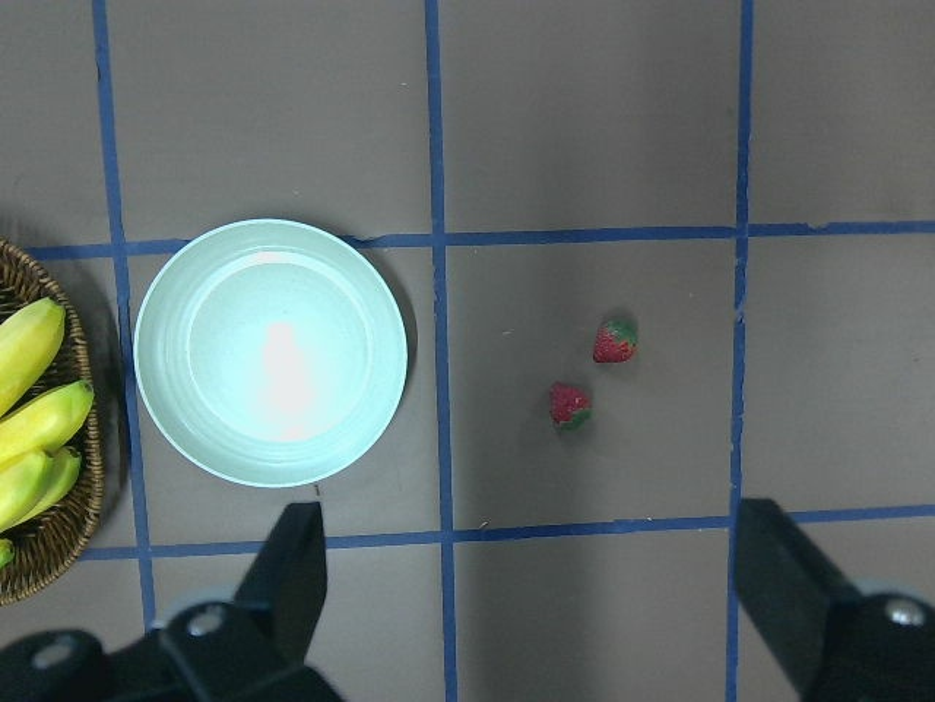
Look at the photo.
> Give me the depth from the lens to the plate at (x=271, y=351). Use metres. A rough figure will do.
0.52 m or so.
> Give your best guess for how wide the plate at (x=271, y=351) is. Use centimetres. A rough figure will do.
That'd be about 20 cm.
